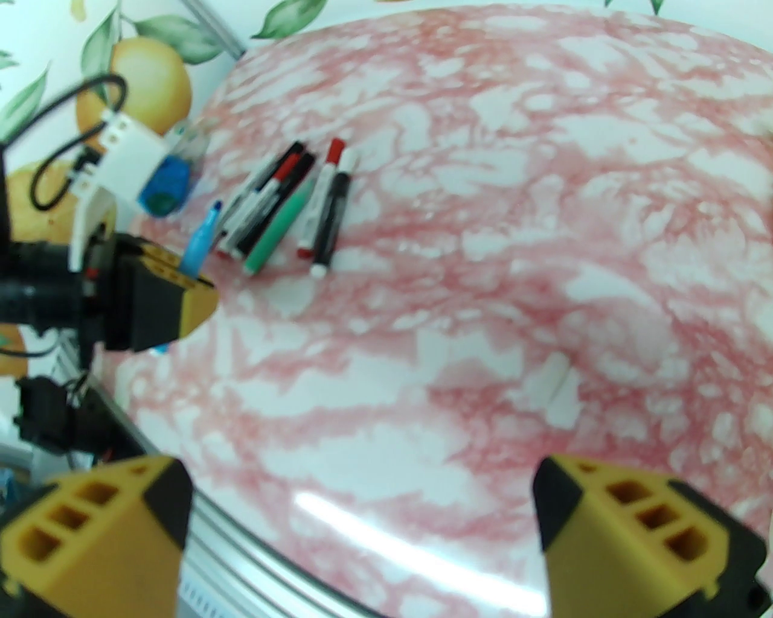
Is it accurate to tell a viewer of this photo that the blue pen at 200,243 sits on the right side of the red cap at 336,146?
no
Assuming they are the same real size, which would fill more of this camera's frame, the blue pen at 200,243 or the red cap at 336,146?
the blue pen
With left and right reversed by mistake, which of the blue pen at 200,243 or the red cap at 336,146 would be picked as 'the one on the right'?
the blue pen
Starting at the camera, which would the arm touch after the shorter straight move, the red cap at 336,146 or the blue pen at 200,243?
the blue pen
